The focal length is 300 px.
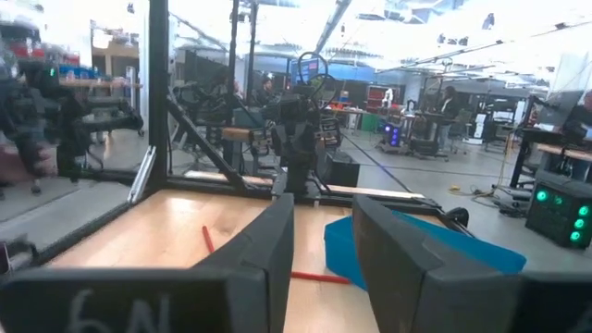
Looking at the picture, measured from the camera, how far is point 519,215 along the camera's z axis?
11.194 ft

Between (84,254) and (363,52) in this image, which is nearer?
(84,254)

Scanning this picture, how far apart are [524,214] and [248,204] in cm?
383.0

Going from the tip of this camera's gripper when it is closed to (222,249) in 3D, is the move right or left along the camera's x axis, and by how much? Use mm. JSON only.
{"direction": "left", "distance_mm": 26}

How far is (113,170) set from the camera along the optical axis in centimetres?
81.2

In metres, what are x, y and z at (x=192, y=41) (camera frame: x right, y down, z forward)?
(-1.351, -1.645, 3.955)

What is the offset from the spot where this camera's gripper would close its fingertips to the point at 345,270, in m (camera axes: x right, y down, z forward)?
(0.067, 0.142, 0.349)

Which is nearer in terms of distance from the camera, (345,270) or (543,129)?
(345,270)

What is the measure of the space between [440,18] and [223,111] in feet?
13.239

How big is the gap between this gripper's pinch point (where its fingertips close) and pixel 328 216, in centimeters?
60.8

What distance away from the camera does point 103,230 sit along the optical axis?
538 mm

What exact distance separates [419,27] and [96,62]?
15.348ft

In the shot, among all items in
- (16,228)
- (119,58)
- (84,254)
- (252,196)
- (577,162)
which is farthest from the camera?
(119,58)

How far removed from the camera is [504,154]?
4.393 m

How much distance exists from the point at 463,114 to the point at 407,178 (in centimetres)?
169.1

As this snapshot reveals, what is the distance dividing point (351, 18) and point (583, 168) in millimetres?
3482

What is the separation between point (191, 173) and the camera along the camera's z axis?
2.997 feet

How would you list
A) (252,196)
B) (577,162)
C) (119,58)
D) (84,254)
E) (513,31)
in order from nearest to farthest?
1. (84,254)
2. (252,196)
3. (577,162)
4. (119,58)
5. (513,31)

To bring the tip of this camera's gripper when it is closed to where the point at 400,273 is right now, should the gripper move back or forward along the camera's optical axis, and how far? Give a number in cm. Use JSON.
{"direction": "back", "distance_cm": 3.9}

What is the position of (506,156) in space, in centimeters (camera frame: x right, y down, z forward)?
(310.2, -12.7, 436.1)

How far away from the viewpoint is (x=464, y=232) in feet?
2.055

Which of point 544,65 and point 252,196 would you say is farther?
point 544,65

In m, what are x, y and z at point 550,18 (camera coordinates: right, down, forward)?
(3.737, -2.152, 4.340)

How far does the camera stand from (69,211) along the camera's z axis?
249.1 centimetres

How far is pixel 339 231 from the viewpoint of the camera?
0.514 metres

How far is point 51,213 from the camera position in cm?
241.9

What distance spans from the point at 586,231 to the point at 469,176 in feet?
6.340
